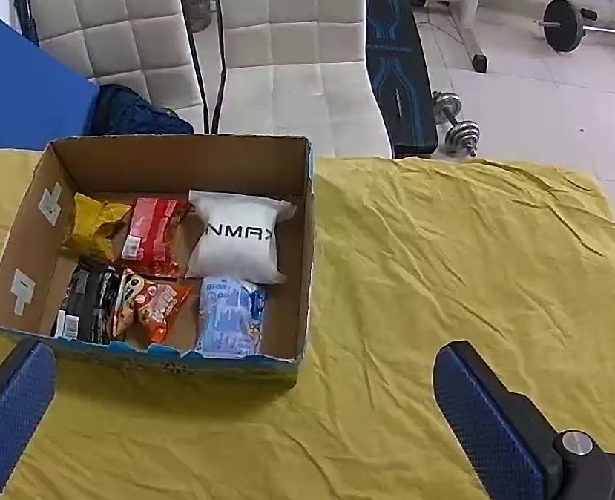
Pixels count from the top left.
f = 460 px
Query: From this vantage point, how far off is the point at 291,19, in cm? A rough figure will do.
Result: 110
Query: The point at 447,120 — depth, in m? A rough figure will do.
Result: 1.64
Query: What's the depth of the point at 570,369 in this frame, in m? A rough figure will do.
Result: 0.49
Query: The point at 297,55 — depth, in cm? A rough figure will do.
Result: 119
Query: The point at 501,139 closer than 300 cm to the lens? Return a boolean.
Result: True
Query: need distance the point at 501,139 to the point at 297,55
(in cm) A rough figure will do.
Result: 95
